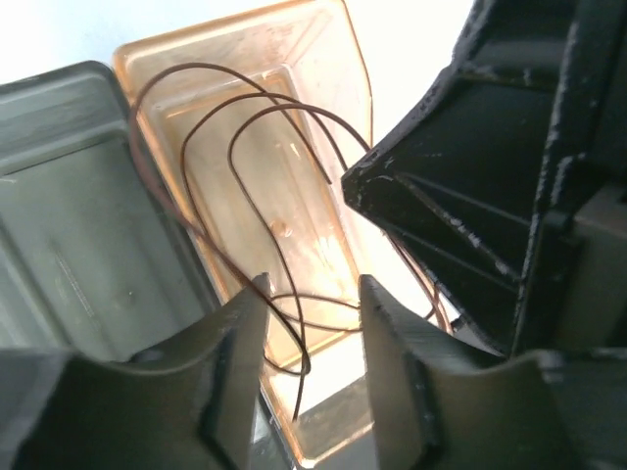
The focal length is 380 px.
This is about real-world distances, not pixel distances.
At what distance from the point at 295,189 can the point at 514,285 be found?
0.136m

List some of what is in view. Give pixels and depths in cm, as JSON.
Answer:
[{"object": "dark grey tray", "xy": [69, 196], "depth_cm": 16.6}, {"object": "orange tray", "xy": [323, 59], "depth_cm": 20.1}]

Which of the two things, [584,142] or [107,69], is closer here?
[584,142]

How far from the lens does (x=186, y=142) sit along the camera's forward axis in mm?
180

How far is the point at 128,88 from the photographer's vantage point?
11.4 cm

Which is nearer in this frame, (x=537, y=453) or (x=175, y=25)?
(x=537, y=453)

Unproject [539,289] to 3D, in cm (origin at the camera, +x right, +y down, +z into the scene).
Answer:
(3.7, 0.8, 6.3)

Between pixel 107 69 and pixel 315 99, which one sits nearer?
pixel 107 69

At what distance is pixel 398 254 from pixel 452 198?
0.140 m

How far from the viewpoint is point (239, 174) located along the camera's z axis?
0.190 metres

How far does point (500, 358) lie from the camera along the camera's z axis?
2.86 inches

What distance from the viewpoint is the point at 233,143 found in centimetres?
18.8

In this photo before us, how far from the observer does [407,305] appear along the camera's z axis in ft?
0.762

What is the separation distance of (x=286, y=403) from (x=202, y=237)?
113mm

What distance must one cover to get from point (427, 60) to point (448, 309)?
0.152m

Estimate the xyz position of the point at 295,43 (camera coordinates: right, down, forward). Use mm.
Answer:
(-10, -91, 178)

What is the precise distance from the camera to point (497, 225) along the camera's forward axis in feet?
0.256

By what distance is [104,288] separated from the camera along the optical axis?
0.173 metres
